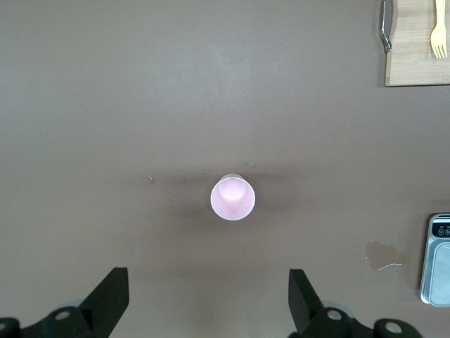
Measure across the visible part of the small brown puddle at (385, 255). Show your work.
Physical span: about 8.6 cm
Edge pixels: (366, 255), (406, 255)
Span in pixels = 406 - 366 = 40 px
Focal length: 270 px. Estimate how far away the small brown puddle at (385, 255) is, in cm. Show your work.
Distance from the camera = focal length * physical span / span in pixels = 270 * 8.6 / 40 = 58.0 cm
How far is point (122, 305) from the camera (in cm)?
14.4
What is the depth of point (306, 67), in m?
0.51
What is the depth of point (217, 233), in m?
0.57
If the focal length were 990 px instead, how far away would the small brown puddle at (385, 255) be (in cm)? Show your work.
Distance from the camera = focal length * physical span / span in pixels = 990 * 8.6 / 40 = 212.8 cm
